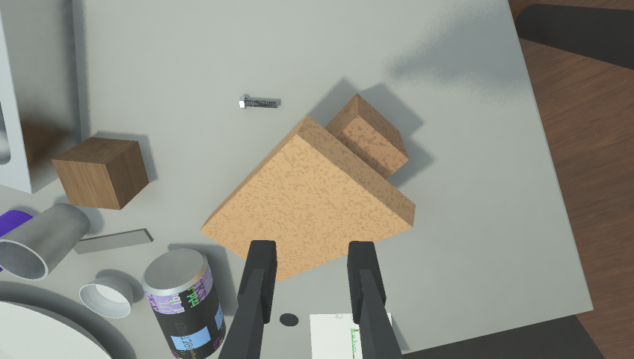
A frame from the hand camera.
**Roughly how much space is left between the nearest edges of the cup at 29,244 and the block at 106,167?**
around 6 cm

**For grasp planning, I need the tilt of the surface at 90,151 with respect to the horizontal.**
around 90 deg

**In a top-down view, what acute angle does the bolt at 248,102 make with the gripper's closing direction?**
around 1 deg

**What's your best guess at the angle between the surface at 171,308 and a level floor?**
around 12 deg

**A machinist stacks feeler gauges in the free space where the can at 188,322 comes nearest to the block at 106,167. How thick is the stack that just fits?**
around 8 cm

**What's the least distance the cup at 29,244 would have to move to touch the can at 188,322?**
around 8 cm

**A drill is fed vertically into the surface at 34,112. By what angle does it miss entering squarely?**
around 90 deg

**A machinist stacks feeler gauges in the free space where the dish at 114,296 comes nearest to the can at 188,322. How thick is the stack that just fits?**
around 5 cm

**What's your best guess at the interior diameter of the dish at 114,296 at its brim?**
around 6 cm

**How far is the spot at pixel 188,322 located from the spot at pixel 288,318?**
around 13 cm

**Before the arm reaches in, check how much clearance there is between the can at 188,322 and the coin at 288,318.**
around 7 cm

